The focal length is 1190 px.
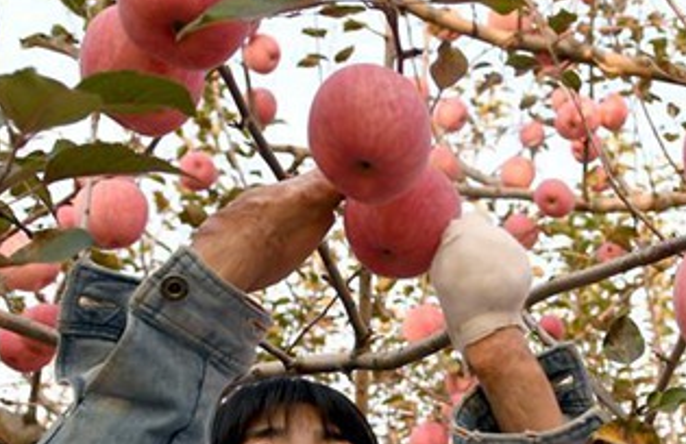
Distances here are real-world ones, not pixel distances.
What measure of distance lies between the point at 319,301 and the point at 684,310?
314 cm

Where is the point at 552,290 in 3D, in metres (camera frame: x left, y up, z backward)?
(-0.25, -0.08, -1.39)

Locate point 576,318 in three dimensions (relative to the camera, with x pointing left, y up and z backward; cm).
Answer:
(-83, -34, -417)

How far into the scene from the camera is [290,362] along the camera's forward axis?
1.83m

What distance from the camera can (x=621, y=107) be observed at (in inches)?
153

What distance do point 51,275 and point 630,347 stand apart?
4.77ft

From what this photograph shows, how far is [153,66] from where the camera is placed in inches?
47.5

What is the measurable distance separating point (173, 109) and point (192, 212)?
1654 millimetres

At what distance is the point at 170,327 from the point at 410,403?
3064 millimetres

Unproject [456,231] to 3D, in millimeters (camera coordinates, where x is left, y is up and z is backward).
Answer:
(-121, -10, -1273)

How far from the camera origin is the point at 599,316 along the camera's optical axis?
392 centimetres

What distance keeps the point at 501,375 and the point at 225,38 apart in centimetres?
45

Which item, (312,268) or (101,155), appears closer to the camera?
(101,155)

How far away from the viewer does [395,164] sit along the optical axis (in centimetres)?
115

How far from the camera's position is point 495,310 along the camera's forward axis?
4.07ft

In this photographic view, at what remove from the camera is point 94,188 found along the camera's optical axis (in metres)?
2.25

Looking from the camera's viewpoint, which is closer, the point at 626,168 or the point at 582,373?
the point at 582,373

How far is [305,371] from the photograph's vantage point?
6.01 ft

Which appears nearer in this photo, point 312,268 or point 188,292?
point 188,292

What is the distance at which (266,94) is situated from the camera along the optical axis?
3.37 meters

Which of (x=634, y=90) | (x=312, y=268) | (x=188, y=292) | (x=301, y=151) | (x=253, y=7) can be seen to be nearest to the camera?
(x=253, y=7)

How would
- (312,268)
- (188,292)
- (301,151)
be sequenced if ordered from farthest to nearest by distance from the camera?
(312,268) > (301,151) > (188,292)

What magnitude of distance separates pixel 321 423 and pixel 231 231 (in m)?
0.57
